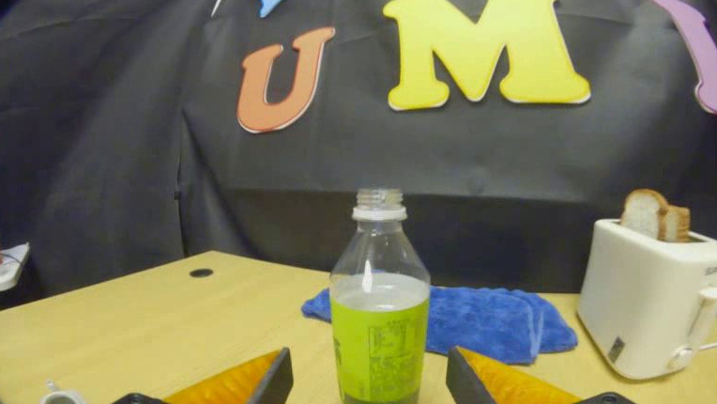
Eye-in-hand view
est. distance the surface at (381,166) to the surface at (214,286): 0.424 meters
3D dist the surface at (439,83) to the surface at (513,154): 0.193 meters
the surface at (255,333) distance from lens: 0.359 meters
